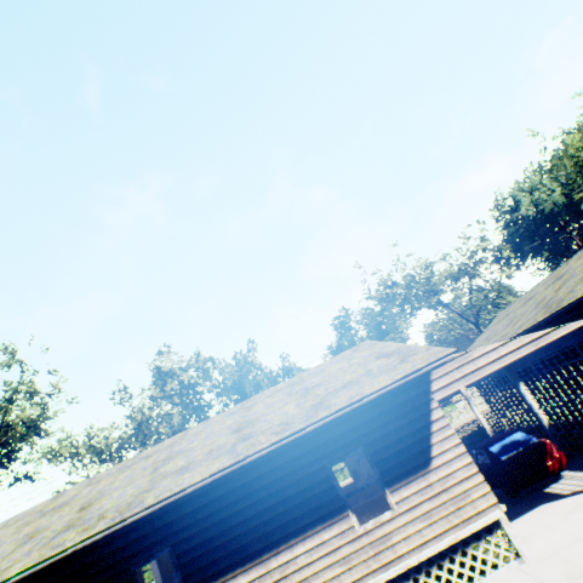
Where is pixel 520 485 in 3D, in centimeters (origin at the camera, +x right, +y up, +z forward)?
(690, -591, 1148)

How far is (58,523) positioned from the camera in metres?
9.63

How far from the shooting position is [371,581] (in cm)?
798

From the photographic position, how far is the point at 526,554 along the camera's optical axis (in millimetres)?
8186

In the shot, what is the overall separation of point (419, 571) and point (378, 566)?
91 cm

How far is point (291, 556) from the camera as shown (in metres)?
8.31

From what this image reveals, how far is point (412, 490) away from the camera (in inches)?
343

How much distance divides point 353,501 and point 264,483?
1051 centimetres

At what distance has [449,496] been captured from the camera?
8.62 m

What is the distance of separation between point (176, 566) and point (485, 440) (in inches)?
437

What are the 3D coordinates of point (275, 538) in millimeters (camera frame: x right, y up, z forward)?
(-365, -5649, 8460)

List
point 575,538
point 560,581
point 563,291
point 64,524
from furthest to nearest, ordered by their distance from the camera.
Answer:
point 563,291 > point 64,524 > point 575,538 > point 560,581

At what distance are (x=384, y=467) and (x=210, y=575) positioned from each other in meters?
4.62

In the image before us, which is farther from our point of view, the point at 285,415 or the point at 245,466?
the point at 285,415

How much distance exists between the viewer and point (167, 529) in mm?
8653

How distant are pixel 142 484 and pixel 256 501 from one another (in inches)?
123

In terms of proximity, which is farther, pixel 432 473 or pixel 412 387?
pixel 412 387

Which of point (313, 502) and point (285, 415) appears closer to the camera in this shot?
point (313, 502)

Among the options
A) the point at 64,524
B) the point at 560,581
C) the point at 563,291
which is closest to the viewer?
the point at 560,581

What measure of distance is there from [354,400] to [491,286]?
47.8 metres

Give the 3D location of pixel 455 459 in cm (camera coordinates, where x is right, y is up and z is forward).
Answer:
(382, -399, 892)

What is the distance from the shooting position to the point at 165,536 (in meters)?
8.59

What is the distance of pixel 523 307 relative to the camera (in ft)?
71.5
